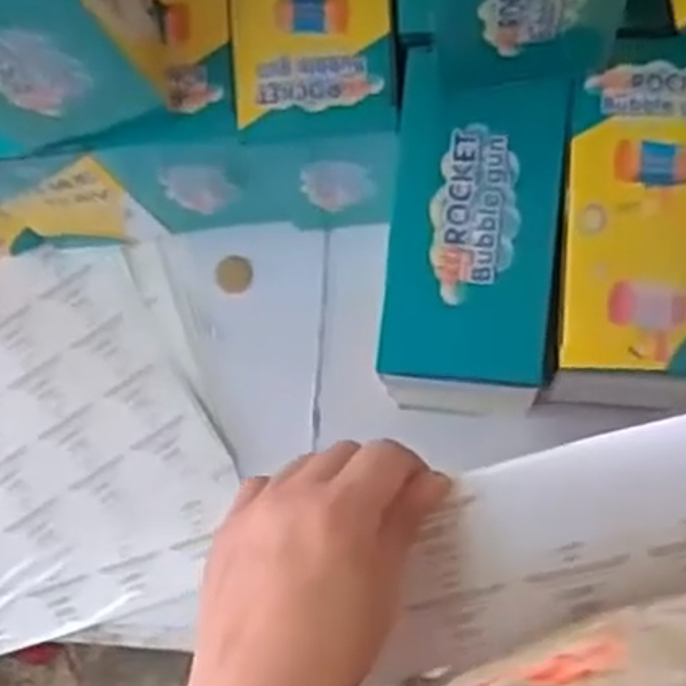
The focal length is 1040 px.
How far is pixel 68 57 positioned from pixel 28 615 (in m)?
0.38

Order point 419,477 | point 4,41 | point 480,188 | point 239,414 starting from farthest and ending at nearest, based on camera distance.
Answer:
point 239,414 > point 480,188 > point 4,41 > point 419,477

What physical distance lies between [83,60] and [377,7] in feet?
0.49

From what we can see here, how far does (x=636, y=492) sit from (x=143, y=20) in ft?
1.04

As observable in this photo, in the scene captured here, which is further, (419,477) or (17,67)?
(17,67)

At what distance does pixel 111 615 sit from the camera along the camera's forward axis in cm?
67.6

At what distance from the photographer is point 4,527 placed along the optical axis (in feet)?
2.29

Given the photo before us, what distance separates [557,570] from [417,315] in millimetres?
154

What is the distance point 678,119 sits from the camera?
50.6cm

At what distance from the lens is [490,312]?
0.50 meters

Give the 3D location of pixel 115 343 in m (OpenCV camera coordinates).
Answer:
(-0.150, 0.001, 0.699)

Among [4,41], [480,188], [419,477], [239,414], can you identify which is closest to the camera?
[419,477]

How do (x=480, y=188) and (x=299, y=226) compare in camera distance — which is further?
(x=299, y=226)

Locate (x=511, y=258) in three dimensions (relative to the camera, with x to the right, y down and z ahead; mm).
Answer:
(81, -40, 507)

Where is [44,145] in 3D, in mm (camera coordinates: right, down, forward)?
(-147, -96, 537)

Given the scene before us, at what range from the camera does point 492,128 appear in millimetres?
519

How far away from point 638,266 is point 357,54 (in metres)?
0.17

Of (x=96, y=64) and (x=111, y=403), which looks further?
(x=111, y=403)

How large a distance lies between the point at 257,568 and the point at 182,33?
0.30 m

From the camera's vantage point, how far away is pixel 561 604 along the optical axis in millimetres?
407

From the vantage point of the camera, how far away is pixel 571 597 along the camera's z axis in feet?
1.33

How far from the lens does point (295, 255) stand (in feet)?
2.27

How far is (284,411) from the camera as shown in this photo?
2.208 ft
